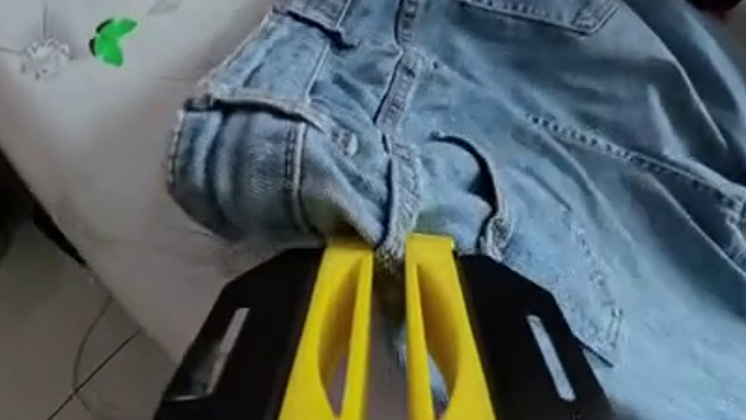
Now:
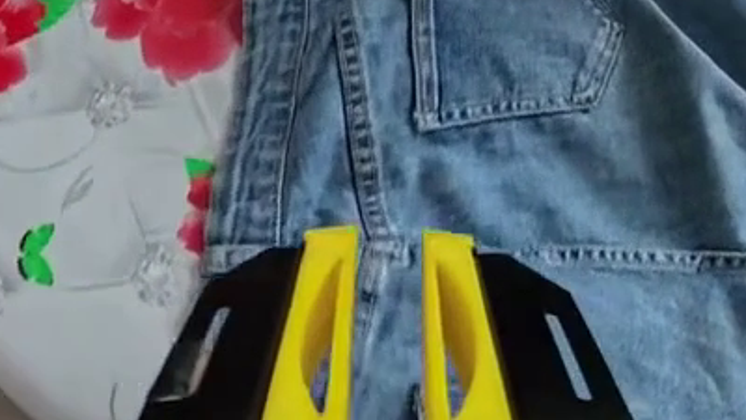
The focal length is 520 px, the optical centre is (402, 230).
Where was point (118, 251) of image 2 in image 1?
[187, 59]
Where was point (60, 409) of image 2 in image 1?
[81, 172]
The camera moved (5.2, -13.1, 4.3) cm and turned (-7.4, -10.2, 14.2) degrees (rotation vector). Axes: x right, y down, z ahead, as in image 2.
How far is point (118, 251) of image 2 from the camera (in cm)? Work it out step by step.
Same point in image 1: (187, 59)
Lens distortion: too large to triangulate
Estimated depth ≈ 27.0 cm
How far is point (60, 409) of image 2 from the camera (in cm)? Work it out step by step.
Same point in image 1: (81, 172)
Lens distortion: too large to triangulate
Estimated depth ≈ 25.0 cm
